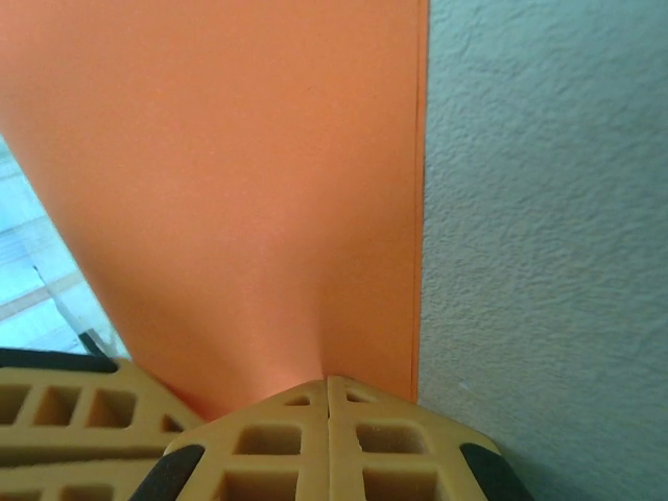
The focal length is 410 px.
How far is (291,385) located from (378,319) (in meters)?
0.05

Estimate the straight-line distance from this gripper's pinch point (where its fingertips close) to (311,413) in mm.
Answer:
22

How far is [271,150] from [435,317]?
0.04 m

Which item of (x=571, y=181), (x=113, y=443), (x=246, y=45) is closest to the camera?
(x=571, y=181)

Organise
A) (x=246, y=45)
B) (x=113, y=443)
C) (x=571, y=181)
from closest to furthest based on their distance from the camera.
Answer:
(x=571, y=181)
(x=246, y=45)
(x=113, y=443)

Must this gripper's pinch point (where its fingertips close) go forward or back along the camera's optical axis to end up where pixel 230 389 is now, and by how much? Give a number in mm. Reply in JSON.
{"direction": "forward", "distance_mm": 31}

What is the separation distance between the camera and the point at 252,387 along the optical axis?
0.12 meters

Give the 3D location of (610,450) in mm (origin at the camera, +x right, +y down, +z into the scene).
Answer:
(34, 25, 49)

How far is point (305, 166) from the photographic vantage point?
0.07m

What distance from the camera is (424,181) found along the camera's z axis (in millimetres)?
51

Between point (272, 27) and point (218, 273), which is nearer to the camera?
point (272, 27)

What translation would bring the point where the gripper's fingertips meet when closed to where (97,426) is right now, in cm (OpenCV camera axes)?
(-5.8, 0.9, 0.5)

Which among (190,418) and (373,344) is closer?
(373,344)

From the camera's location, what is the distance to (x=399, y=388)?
0.08m

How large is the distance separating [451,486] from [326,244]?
0.132ft

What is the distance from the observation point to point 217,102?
0.07 meters

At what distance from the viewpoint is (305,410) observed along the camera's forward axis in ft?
0.24

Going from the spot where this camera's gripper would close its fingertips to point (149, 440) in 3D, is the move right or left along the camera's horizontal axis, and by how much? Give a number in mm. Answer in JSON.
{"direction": "left", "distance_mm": 43}

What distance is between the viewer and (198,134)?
0.265 feet

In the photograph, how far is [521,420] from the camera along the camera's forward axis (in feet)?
0.19

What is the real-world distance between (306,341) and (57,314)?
761mm

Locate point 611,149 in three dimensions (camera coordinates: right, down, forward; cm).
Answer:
(2.4, -0.8, 3.5)

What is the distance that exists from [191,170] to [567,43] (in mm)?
73

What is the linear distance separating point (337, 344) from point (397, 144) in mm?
46

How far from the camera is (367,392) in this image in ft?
0.27

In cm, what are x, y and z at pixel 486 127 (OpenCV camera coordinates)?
(1.6, -1.2, 4.2)
